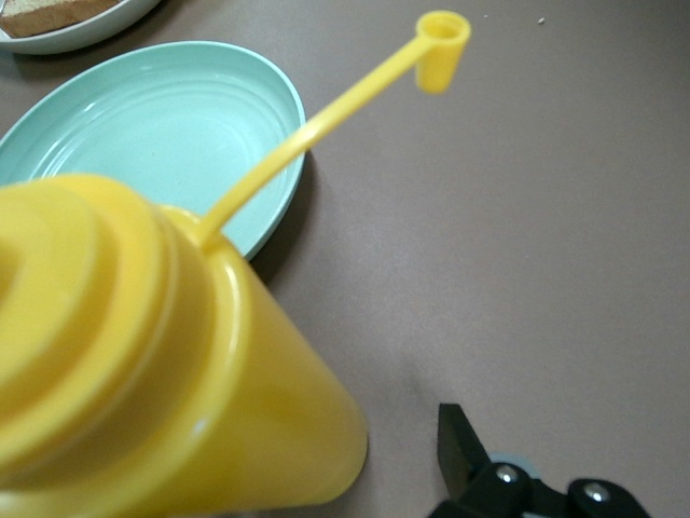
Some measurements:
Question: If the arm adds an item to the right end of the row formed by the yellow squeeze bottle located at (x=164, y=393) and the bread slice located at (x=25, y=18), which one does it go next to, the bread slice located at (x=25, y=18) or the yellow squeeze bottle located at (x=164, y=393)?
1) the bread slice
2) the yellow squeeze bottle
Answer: 2

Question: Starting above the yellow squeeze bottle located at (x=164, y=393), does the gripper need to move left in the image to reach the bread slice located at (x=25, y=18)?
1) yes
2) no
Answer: 1

